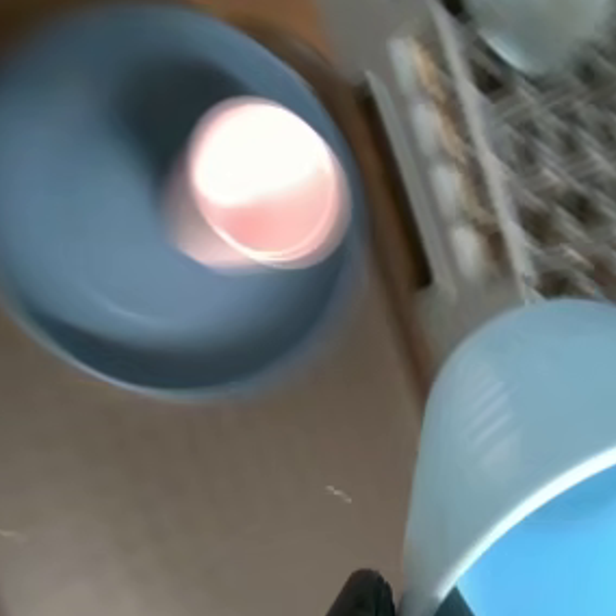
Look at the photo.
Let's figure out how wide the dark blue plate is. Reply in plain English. Close to 19.9 centimetres.
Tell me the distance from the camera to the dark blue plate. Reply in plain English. It's about 37.1 centimetres away.
